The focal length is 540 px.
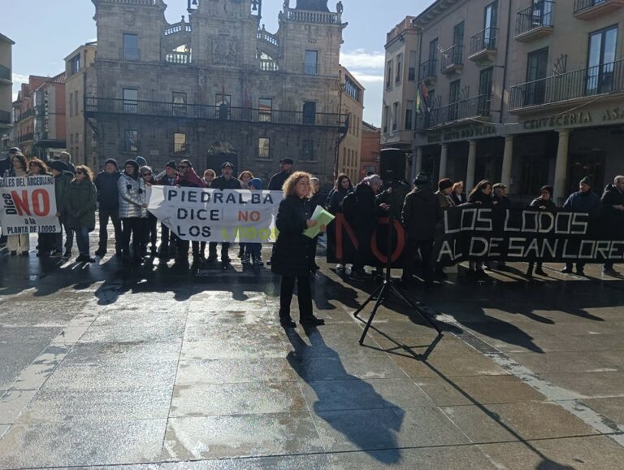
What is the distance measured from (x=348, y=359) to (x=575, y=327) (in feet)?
10.9

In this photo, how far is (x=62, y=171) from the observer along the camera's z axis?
1053 centimetres

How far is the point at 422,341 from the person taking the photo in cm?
596

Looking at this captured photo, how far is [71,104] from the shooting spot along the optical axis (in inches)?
2239

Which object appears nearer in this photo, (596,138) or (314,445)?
(314,445)

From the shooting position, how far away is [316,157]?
46281 millimetres

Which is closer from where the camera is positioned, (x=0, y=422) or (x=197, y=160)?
(x=0, y=422)

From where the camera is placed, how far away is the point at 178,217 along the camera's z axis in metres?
10.2

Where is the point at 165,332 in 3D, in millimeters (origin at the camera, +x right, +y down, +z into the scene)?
(-1622, 1083, 5961)

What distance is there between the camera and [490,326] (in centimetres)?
668

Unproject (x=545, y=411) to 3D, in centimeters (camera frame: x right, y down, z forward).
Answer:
(185, 139, 426)

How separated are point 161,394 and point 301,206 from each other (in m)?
2.73

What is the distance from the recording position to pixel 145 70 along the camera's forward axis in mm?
43656

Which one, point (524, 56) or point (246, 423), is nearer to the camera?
point (246, 423)

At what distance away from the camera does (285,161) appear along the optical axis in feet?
33.3

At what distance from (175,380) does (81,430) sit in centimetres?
101

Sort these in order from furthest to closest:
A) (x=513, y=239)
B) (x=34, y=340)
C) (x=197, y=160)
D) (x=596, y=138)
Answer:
1. (x=197, y=160)
2. (x=596, y=138)
3. (x=513, y=239)
4. (x=34, y=340)

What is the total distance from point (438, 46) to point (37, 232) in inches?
1062

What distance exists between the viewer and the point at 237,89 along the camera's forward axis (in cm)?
4506

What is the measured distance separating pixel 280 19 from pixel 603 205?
135ft

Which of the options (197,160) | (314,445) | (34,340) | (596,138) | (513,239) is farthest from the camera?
(197,160)

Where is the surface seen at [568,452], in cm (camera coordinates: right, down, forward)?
(172, 146, 362)

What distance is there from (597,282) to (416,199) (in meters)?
4.03
